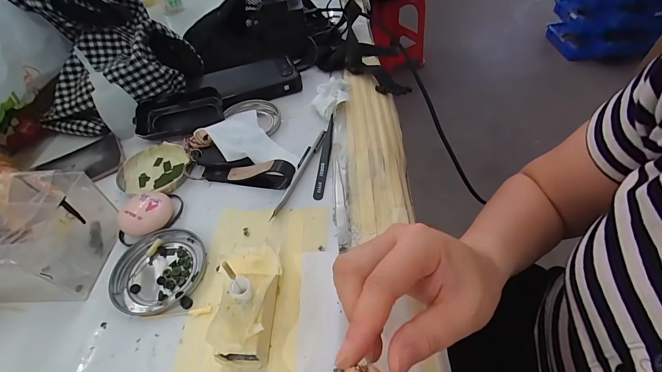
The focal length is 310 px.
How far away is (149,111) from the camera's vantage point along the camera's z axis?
40.5 cm

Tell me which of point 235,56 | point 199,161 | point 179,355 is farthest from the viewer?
point 235,56

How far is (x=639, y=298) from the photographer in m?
0.193

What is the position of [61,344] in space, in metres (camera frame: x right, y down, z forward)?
(-0.213, 0.125, 0.245)

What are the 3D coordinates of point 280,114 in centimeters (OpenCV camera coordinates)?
(-6.8, -9.6, 41.6)

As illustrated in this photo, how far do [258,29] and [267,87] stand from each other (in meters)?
0.150

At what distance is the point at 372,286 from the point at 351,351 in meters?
0.033

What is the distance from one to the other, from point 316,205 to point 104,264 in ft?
0.665

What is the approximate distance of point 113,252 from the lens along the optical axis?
0.292 meters

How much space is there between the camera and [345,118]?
0.402m

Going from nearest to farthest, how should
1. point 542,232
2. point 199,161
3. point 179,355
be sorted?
point 179,355
point 542,232
point 199,161

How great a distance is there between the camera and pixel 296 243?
289 millimetres

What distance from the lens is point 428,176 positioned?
136.3cm

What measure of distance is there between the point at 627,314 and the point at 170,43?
0.556m

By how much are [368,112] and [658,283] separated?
0.305 metres

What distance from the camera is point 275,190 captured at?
334 millimetres

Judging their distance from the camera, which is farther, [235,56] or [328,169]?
[235,56]

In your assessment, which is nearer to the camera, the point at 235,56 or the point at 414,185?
the point at 235,56

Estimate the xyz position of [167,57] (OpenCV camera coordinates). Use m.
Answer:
(-0.229, -0.179, 0.433)

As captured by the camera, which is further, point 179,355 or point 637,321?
point 179,355

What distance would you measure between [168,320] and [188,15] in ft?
2.308

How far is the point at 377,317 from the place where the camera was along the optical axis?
158 millimetres

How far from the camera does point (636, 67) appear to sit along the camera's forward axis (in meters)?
1.382
